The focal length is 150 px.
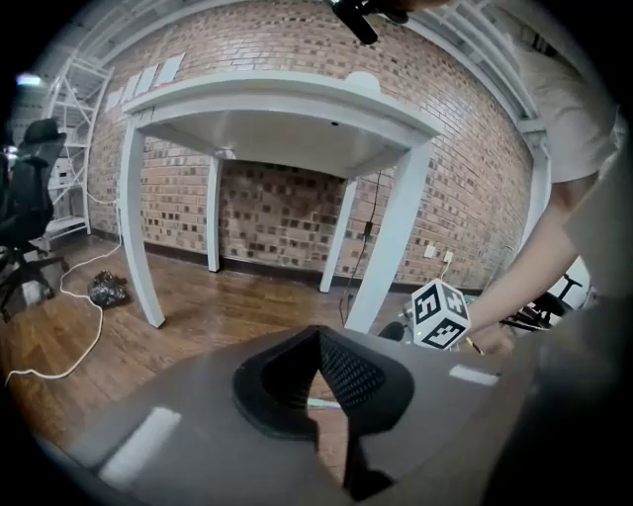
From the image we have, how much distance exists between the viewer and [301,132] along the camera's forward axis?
34.1 centimetres

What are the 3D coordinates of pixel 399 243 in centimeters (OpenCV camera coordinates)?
(18.6, -1.9, 31.1)

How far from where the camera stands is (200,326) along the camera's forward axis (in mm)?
470

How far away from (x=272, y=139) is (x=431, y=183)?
1.046m

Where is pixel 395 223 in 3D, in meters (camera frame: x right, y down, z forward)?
(0.169, -0.061, 0.297)

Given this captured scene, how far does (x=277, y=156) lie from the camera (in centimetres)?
64.2

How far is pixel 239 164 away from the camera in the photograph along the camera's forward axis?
721 mm

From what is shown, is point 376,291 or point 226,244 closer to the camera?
point 376,291

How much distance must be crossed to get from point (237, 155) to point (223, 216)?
366mm

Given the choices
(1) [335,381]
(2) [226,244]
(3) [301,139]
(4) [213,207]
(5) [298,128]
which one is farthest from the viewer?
(2) [226,244]

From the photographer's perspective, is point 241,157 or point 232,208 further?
point 232,208

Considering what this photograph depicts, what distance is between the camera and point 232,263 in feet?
2.954

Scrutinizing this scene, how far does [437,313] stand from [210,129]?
0.777m

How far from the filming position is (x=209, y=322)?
0.504 meters

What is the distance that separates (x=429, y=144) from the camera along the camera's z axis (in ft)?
0.764

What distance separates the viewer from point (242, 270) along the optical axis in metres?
0.921

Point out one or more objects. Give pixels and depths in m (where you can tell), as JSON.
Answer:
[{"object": "white table", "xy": [277, 108]}, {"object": "pale green strip", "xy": [325, 403]}, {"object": "brick wall", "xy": [288, 213], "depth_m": 0.839}]

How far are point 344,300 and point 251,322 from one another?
0.544 m
